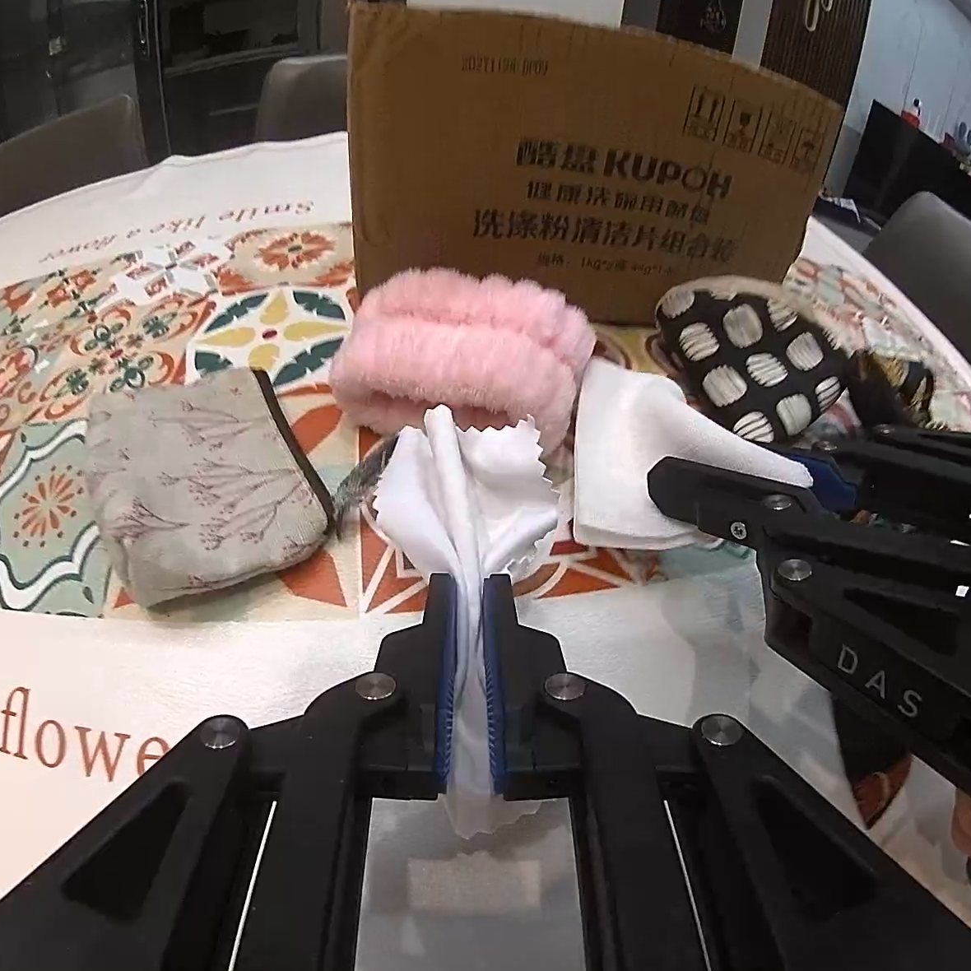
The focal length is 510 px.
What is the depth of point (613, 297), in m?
0.24
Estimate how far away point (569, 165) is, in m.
0.18
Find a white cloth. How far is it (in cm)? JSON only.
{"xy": [636, 419], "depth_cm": 16.3}
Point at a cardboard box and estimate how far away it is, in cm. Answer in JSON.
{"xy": [608, 166], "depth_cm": 18.2}
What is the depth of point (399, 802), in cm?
11.0
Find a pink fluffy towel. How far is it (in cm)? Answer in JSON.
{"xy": [494, 348], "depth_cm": 16.1}
